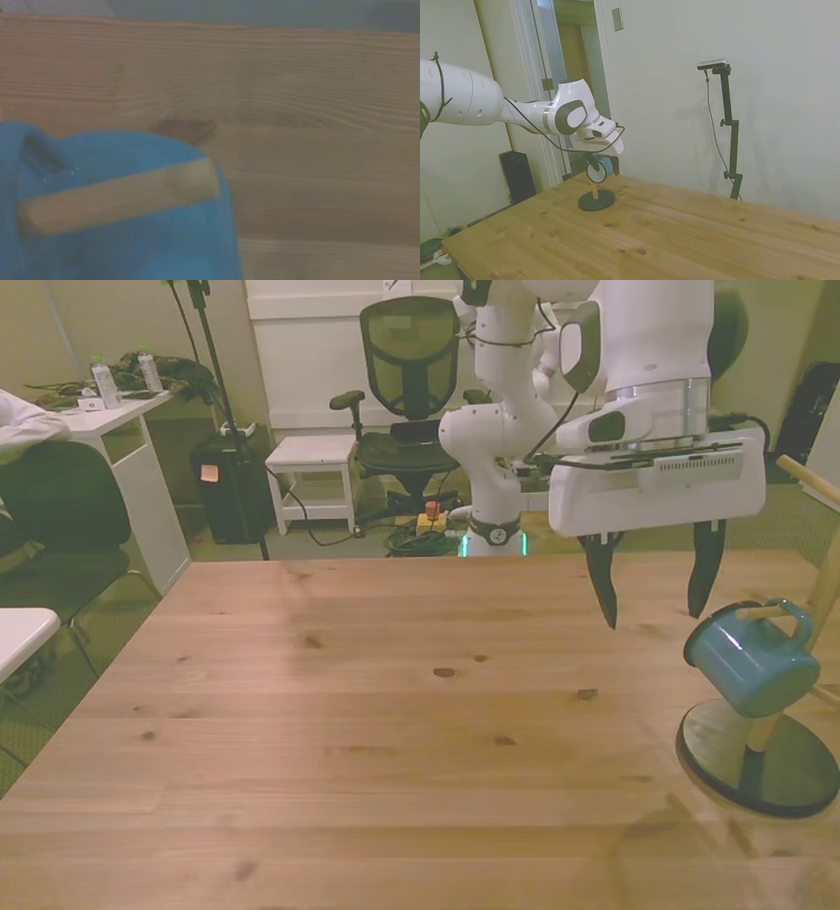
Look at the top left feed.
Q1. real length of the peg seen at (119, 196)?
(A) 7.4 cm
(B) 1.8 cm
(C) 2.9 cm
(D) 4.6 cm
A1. D

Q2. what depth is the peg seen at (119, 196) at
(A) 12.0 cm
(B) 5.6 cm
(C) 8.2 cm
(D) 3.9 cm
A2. A

